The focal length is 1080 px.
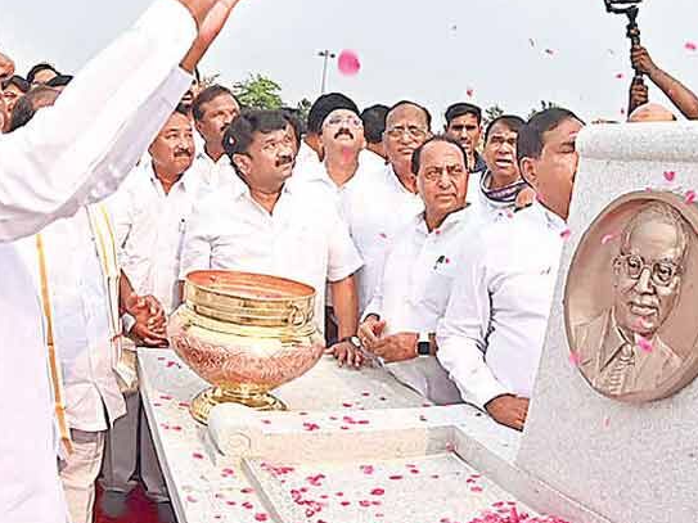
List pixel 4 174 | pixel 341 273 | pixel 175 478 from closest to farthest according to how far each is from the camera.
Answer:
1. pixel 4 174
2. pixel 175 478
3. pixel 341 273

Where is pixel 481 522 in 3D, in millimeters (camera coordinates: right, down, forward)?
(321, 629, 2644)

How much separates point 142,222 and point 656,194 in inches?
138

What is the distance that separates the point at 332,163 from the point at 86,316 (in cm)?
242

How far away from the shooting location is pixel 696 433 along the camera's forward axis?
88.7 inches

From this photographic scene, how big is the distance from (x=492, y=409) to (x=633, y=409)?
0.98 meters

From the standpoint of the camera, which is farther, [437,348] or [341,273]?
[341,273]

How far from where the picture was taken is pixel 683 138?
242 centimetres

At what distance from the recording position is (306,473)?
3031 mm

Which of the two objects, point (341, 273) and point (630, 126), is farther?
point (341, 273)

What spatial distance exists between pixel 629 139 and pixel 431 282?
83.8 inches

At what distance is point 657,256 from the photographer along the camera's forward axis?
243 centimetres

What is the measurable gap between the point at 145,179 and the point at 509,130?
1911 mm

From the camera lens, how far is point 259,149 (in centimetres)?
515

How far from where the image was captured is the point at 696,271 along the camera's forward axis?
2.32m

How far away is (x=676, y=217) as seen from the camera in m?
2.41

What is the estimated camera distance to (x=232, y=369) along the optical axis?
3.37 m

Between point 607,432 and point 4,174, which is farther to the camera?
point 607,432

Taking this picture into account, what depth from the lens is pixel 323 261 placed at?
5.40 meters

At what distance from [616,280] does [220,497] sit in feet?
3.82

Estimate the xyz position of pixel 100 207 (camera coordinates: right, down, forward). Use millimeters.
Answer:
(-1039, -228, 4514)

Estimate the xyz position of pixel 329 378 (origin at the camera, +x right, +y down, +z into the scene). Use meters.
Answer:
(-0.08, 0.46, 4.31)

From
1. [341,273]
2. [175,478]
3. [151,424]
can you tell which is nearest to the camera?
[175,478]
